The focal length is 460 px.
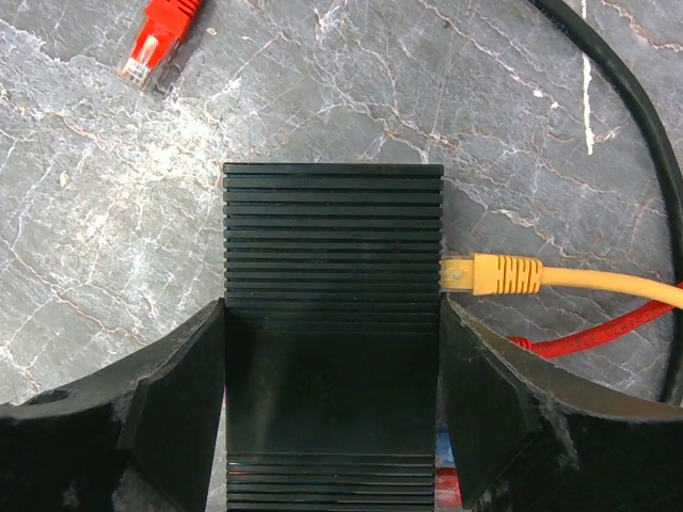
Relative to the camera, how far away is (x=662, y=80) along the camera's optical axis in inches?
6.23

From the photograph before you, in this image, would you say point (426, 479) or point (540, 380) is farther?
point (426, 479)

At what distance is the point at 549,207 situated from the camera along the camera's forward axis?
0.534 feet

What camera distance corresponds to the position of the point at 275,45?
159 mm

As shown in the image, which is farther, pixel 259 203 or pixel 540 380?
pixel 259 203

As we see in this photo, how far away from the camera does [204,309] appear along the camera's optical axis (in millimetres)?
132

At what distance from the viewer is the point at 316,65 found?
0.159m

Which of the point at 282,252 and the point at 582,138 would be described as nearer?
the point at 282,252

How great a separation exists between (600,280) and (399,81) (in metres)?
0.094

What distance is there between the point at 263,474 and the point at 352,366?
1.74 inches

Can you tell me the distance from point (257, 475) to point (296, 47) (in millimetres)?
142

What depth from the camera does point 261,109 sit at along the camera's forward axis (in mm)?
161

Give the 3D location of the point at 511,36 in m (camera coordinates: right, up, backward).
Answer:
(0.058, 0.075, -0.158)

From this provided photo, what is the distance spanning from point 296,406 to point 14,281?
116 millimetres

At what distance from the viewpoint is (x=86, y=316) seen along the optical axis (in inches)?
6.66

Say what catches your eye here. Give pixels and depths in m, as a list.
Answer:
- switch [333, 320]: 0.140 m

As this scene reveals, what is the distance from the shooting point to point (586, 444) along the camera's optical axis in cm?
6.1

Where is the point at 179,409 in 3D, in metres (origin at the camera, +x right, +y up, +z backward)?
(-0.033, -0.031, -0.094)
